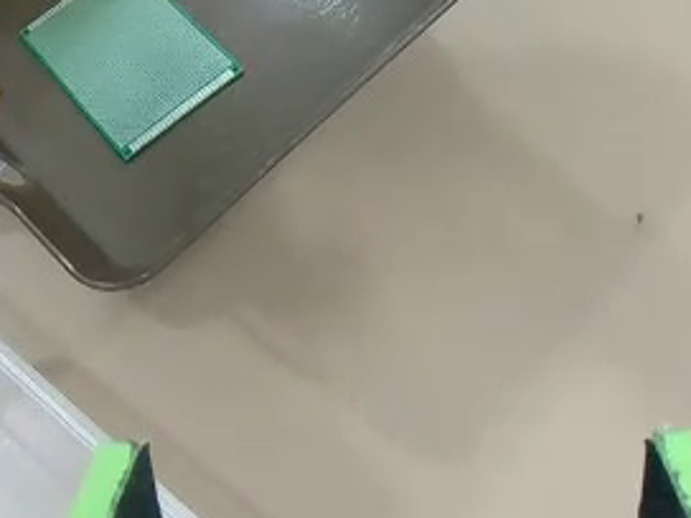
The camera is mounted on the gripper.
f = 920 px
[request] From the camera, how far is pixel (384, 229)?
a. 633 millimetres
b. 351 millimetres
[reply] a.
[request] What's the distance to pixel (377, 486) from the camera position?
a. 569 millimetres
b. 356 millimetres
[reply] a.
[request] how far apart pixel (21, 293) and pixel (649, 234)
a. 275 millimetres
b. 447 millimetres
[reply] b.
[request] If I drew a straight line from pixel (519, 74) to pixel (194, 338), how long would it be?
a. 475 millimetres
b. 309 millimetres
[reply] b.
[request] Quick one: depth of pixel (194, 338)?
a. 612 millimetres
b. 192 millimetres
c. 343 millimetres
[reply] a.
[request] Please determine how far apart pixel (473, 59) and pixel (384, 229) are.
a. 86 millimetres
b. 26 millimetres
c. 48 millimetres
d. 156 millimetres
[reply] d.
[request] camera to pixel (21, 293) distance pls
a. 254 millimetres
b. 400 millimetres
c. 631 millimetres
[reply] c.
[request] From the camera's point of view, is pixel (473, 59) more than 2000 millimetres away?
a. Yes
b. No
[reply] b.
